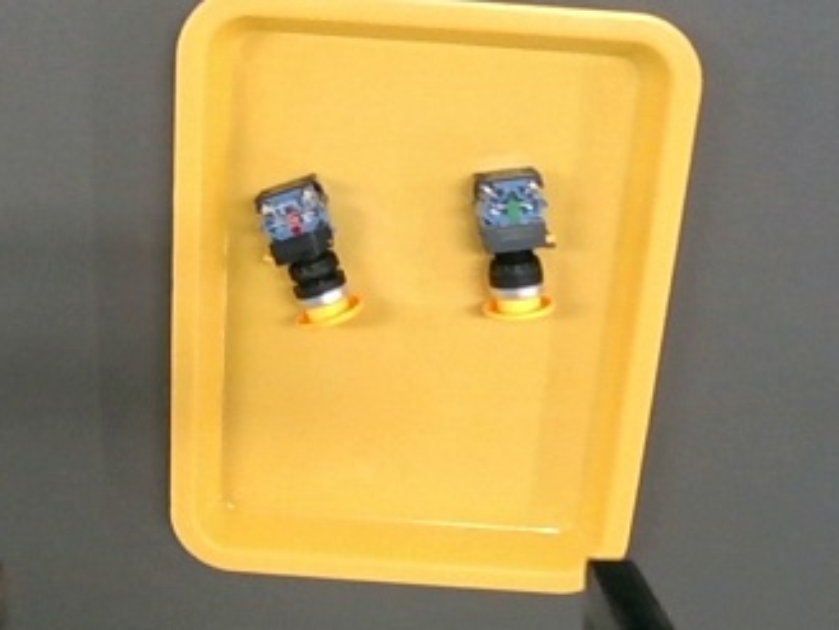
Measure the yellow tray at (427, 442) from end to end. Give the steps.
Real size ≈ 26.3 cm
Endpoints: (175, 274), (664, 307)
Size in pixels = √((664 − 175)² + (307 − 274)²) = 490 px
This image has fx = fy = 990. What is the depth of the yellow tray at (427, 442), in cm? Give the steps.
Distance = focal length × real size / size in pixels = 990 × 26.3 / 490 = 53.1 cm
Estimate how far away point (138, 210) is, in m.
0.551
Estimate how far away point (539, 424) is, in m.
0.578
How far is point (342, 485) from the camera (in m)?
0.594
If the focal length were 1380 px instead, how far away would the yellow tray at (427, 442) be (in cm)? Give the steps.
Distance = focal length × real size / size in pixels = 1380 × 26.3 / 490 = 74.1 cm
